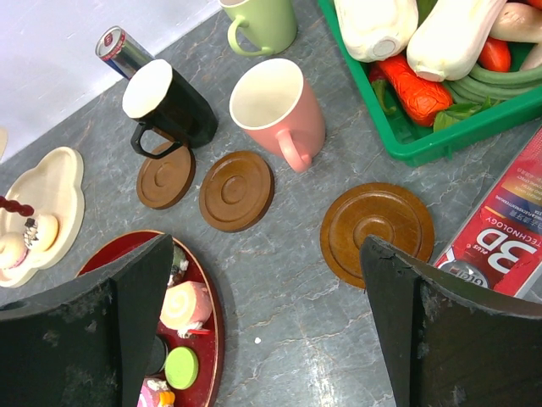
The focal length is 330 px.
If a divider were set up midway between the black mug at (x=165, y=102) and the pale green mug at (x=258, y=20), which compartment would the pale green mug at (x=258, y=20) end up in, from the camera's view: left or right?
=> Right.
Leave the leftmost of the two items and take the other. Which one gets taken, the black mug at (x=165, y=102) or the pale green mug at (x=258, y=20)?
=> The pale green mug.
